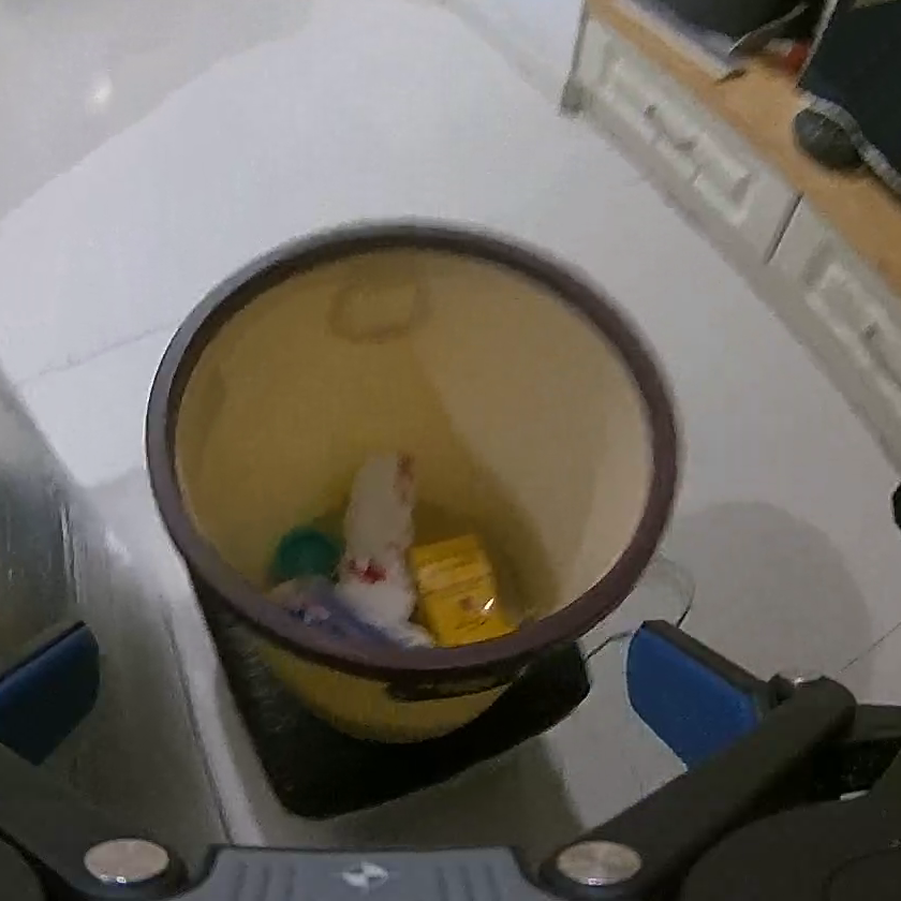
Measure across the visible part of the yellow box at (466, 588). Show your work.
Actual size: about 5.7 cm
Edges: (418, 601), (495, 582)
Apparent size = sqrt((495 - 418)^2 + (601 - 582)^2) = 79 px
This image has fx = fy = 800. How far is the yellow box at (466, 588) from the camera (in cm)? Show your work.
Distance = focal length * actual size / apparent size = 800 * 5.7 / 79 = 57.7 cm
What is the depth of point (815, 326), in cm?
100.8
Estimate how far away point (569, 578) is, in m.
0.50
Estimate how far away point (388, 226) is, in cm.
43.4
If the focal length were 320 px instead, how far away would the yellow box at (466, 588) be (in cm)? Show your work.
Distance = focal length * actual size / apparent size = 320 * 5.7 / 79 = 23.1 cm
